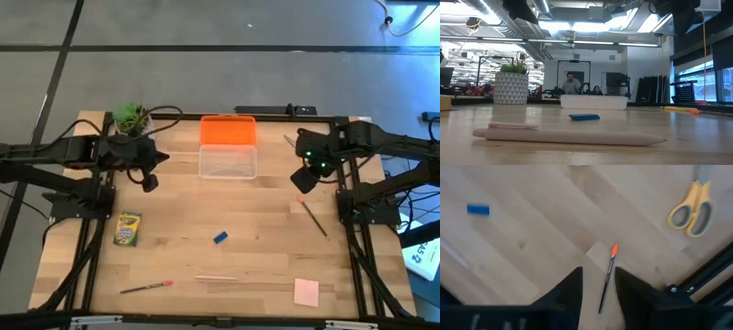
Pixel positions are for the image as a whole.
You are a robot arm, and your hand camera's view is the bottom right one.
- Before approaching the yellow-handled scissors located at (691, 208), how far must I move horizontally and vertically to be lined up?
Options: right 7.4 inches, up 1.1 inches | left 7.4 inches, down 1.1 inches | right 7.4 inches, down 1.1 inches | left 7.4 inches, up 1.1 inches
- right 7.4 inches, up 1.1 inches
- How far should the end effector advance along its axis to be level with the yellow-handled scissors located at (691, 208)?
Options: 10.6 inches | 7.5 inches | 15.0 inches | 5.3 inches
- 7.5 inches
